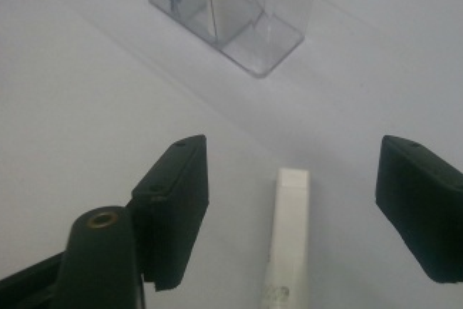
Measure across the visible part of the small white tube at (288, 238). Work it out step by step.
Real size ≈ 1.9 cm
Endpoints: (273, 238), (308, 239)
Size in pixels = √((308 - 273)² + (239 - 238)²) = 35 px
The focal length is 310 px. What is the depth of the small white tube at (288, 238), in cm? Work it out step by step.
Depth = focal length × real size / size in pixels = 310 × 1.9 / 35 = 16.8 cm
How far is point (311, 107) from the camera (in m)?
0.22
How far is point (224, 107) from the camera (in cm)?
21.9
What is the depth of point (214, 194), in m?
0.19
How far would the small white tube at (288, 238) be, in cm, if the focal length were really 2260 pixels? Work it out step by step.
Depth = focal length × real size / size in pixels = 2260 × 1.9 / 35 = 122.7 cm
